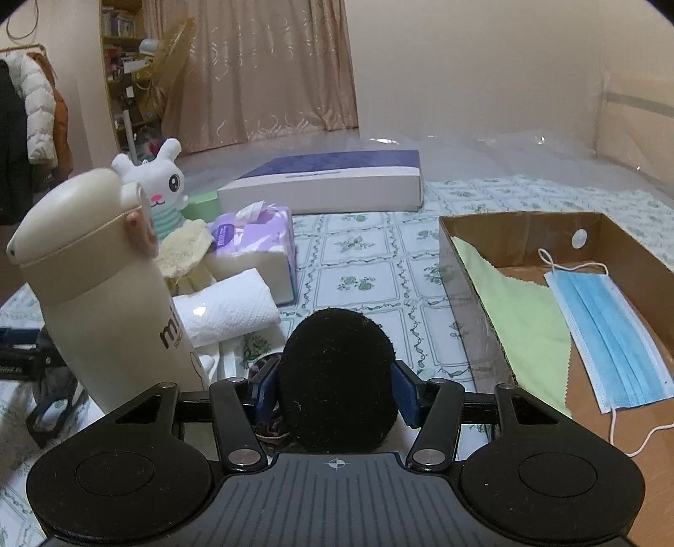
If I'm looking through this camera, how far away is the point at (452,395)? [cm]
8.3 centimetres.

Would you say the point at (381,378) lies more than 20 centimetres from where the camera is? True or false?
False.

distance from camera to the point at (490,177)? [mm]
592 millimetres.

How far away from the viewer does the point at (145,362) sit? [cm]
11.5 centimetres.

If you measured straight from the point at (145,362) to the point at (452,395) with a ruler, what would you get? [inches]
4.7 inches.

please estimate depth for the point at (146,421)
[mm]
69 millimetres.

